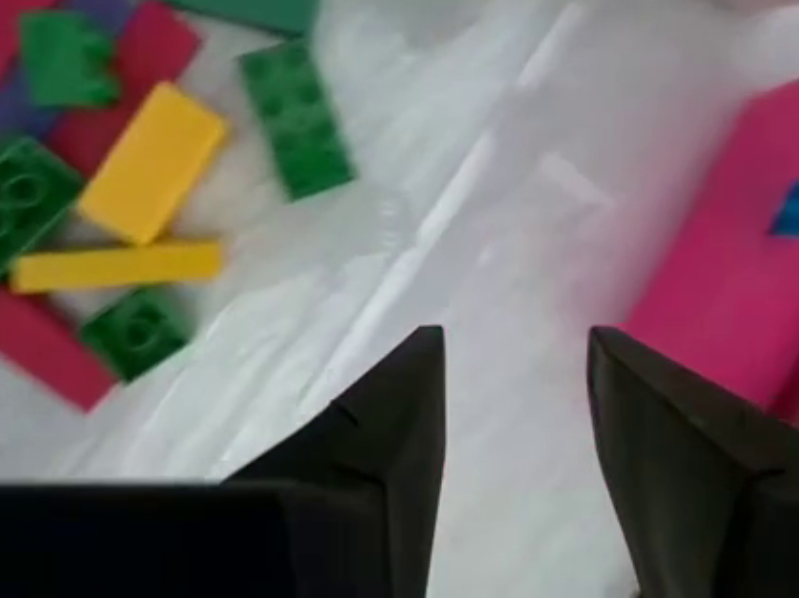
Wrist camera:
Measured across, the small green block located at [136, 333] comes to 37 mm.
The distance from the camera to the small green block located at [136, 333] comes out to 260 mm.
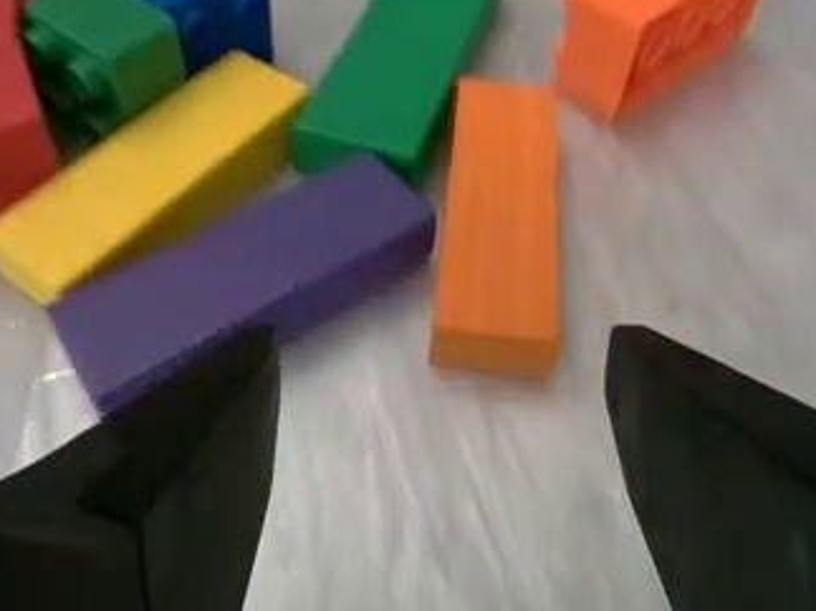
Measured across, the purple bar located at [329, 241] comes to 25 mm.
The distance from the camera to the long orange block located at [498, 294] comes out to 157 mm.
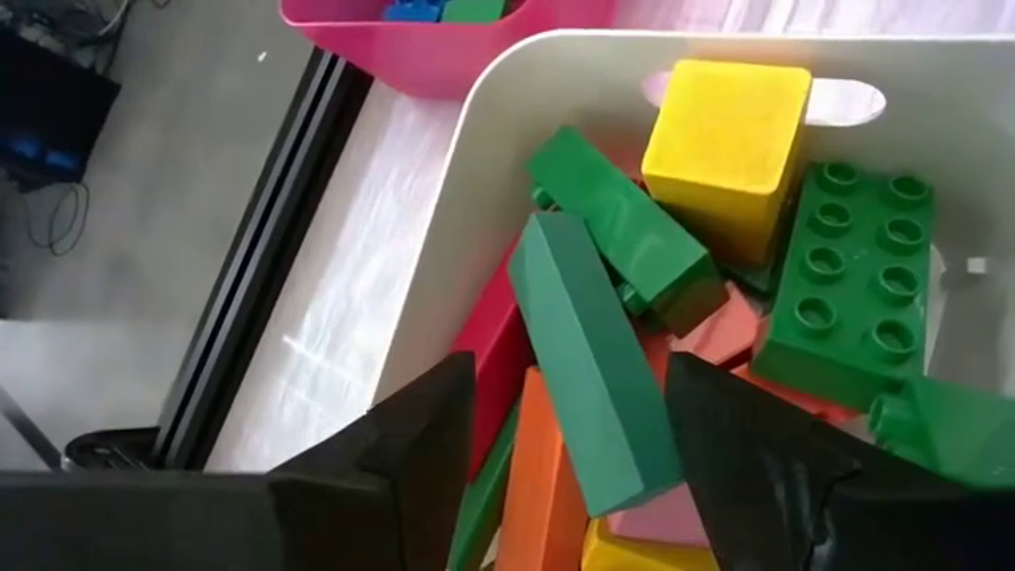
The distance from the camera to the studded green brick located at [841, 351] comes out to 115 mm.
